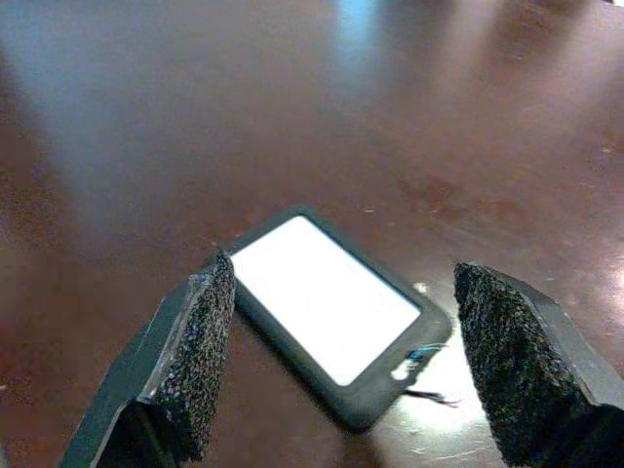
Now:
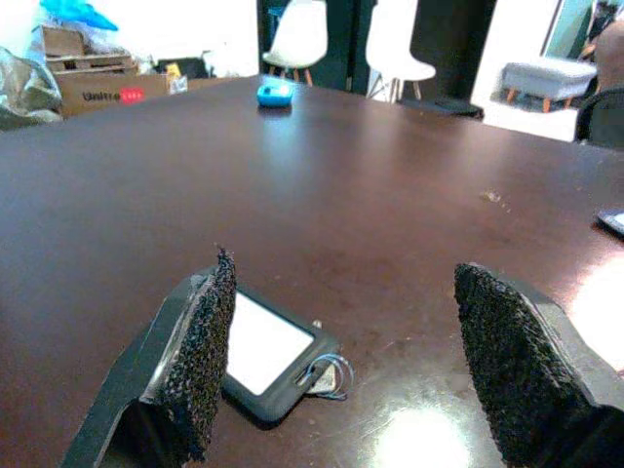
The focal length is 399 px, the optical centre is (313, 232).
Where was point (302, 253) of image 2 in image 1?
[401, 180]
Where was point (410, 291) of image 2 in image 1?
[548, 254]
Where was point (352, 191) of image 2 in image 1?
[465, 100]
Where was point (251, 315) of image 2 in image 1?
[335, 264]
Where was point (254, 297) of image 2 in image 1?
[338, 238]
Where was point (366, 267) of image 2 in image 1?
[486, 211]
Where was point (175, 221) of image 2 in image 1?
[240, 120]
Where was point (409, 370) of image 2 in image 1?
hidden
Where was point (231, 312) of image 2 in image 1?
on the gripper
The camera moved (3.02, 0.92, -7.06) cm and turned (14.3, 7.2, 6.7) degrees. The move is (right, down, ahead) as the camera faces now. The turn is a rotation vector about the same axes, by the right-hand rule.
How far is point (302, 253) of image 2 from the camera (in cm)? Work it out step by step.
Same point in image 1: (401, 180)
Lens distortion: small
With the camera's turn undone = (401, 180) rotated by (-14.3, -7.2, -6.7) degrees = (349, 273)
Parallax in x = 349 - 302 = 47 px
Pixels from centre = 349 - 313 = 36 px
Depth = (focal length * move right - pixels from centre * move ahead) / parallax = (399 * 3.02 - 36 * (-7.06)) / 47 = (1204.98 - (-254.16)) / 47 = 1459.14 / 47 = 31.0 cm
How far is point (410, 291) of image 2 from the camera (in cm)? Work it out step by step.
Same point in image 1: (548, 254)
Lens distortion: small
With the camera's turn undone = (548, 254) rotated by (-14.3, -7.2, -6.7) degrees = (498, 328)
Parallax in x = 498 - 410 = 88 px
Pixels from centre = 498 - 313 = 185 px
Depth = (focal length * move right - pixels from centre * move ahead) / parallax = (399 * 3.02 - 185 * (-7.06)) / 88 = (1204.98 - (-1306.1)) / 88 = 2511.08 / 88 = 28.5 cm
